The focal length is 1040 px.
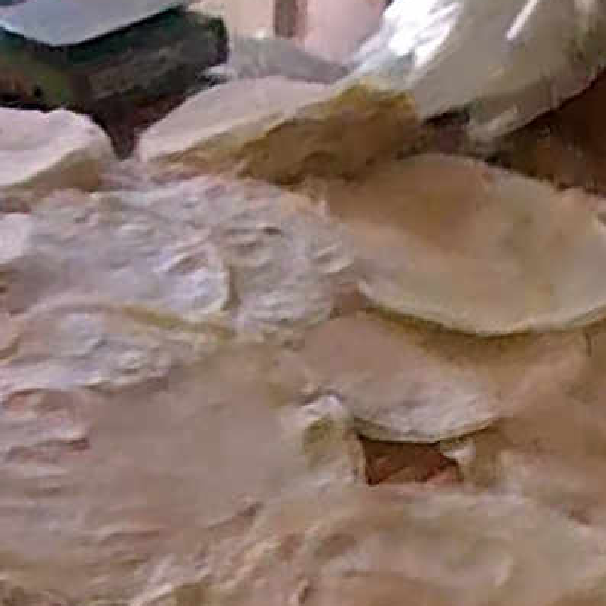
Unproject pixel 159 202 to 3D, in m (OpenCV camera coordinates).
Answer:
(-0.161, -0.111, 1.181)

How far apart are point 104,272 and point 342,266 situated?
0.240 meters

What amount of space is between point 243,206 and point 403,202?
0.644 feet

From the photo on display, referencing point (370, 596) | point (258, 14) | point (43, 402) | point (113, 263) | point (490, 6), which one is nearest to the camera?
point (370, 596)

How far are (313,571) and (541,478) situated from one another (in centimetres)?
23.8

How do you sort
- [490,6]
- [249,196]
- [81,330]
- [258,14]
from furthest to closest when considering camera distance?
[258,14], [490,6], [249,196], [81,330]

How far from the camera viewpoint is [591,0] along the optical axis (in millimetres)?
1447

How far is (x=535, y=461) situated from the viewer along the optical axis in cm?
89.6

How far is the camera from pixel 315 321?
1.016 metres

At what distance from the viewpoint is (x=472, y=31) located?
1461mm

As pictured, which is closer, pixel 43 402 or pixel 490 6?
pixel 43 402

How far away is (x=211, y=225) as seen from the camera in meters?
1.135

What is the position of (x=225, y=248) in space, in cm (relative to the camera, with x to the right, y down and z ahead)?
(-8.3, -5.6, 110.6)

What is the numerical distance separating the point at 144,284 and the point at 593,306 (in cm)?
45.8

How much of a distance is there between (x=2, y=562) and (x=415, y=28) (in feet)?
3.580

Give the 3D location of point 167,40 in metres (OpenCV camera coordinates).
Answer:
(-0.216, -0.400, 1.682)

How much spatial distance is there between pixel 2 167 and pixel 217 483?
1.935ft

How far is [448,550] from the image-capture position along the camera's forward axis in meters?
0.788

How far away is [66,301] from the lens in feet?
3.139

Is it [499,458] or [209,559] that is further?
[499,458]

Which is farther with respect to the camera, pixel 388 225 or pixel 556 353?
pixel 388 225

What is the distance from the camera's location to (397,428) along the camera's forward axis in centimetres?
90.0

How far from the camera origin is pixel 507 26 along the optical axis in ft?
4.744
